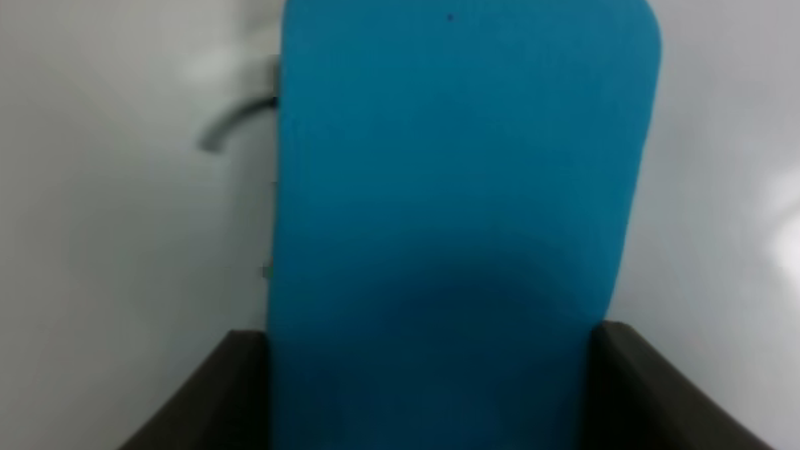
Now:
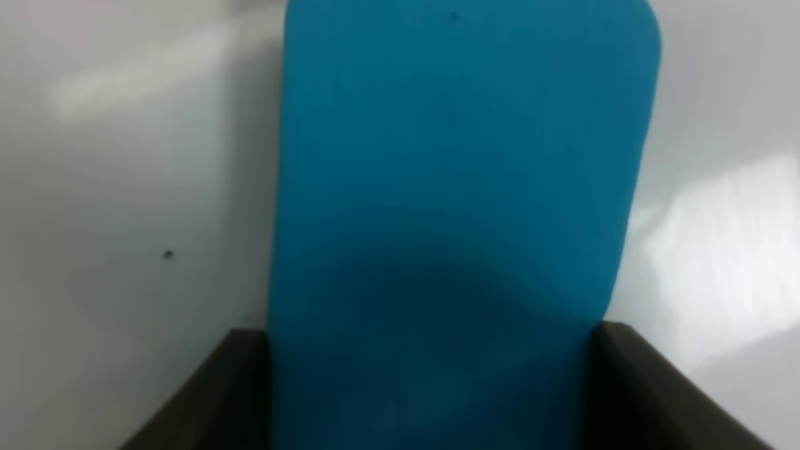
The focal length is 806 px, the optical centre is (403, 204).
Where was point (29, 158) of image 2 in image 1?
out of view
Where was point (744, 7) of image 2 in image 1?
out of view
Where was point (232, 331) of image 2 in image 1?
on the gripper
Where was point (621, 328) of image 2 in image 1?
on the gripper
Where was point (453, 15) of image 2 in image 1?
moved
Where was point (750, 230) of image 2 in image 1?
out of view
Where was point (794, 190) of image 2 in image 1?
out of view
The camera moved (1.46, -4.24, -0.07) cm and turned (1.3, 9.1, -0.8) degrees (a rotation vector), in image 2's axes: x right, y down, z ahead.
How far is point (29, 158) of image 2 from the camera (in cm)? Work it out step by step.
Same point in image 1: out of view, so can't triangulate
Depth ≈ 11.6 cm
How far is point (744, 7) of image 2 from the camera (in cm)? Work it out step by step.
Same point in image 1: out of view, so can't triangulate
Depth ≈ 12.5 cm
